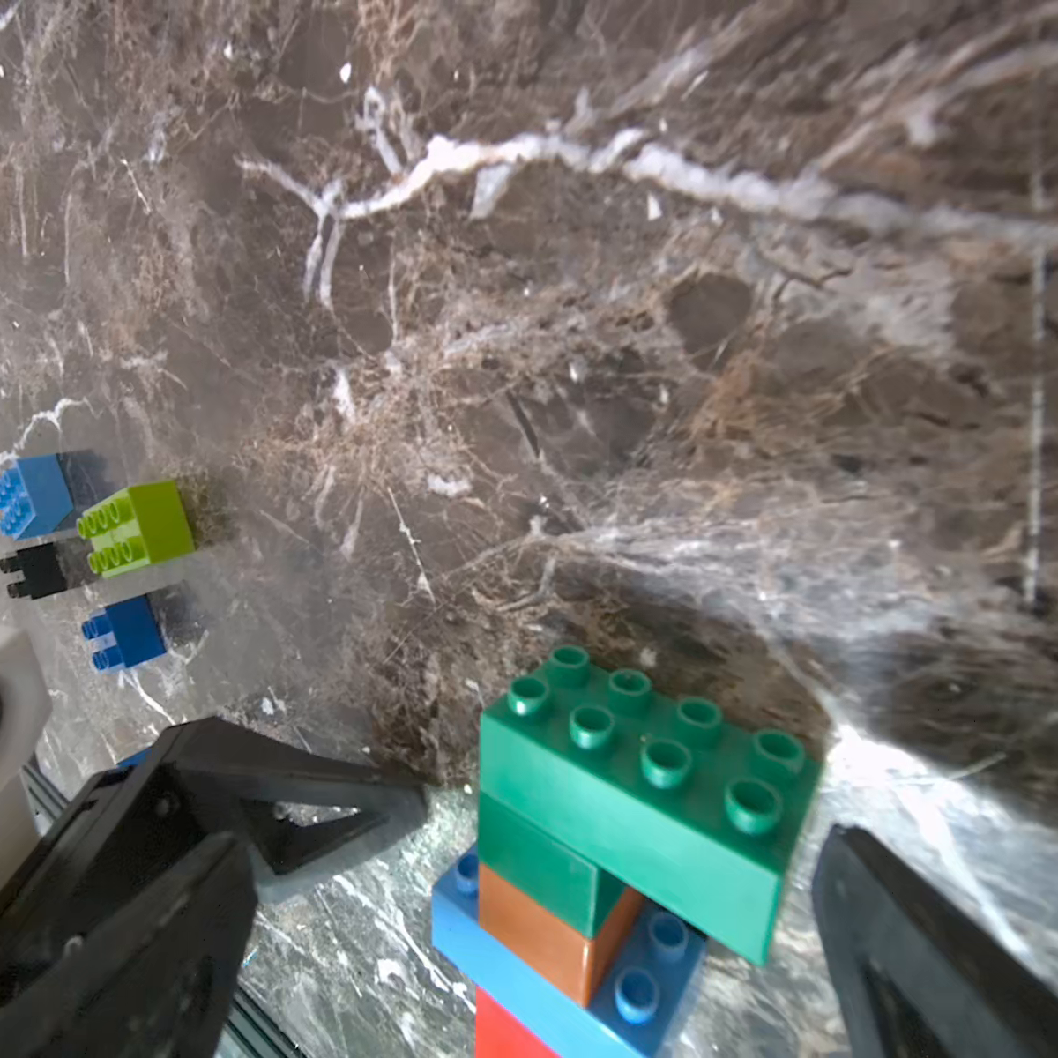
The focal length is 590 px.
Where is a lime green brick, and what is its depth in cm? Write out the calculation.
Pixel: (677, 795)
Edge pixels: (509, 690), (789, 859)
Size in the image = √((789 - 509)² + (859 - 690)²) = 327 px
True size ≈ 6.0 cm
Depth = focal length · true size / size in the image = 590 · 6.0 / 327 = 10.8 cm
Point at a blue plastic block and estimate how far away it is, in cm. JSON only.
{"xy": [637, 1011], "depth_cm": 12.6}
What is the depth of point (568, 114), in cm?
12.0
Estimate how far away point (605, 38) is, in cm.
11.2
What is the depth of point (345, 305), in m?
0.17
